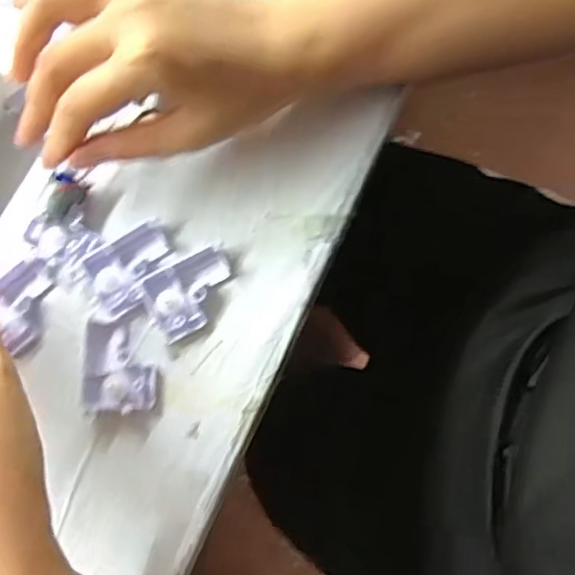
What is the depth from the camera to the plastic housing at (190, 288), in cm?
30.1
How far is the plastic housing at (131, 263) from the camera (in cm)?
30.3
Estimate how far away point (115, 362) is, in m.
0.288
